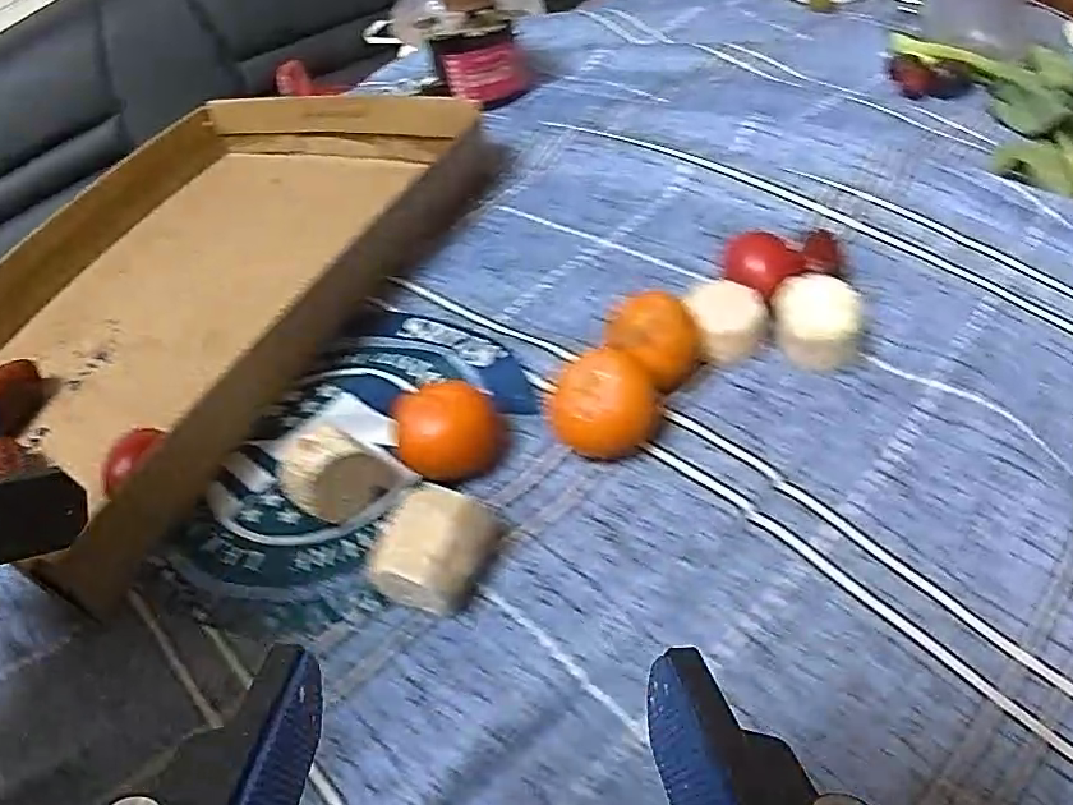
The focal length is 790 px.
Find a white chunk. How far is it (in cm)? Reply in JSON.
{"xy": [433, 547], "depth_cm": 21.0}
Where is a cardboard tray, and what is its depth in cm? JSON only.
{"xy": [185, 286], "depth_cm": 36.4}
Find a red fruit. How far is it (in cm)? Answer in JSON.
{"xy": [760, 258], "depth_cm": 26.8}
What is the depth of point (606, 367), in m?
0.237
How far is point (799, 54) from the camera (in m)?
0.442
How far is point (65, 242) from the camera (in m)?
0.388
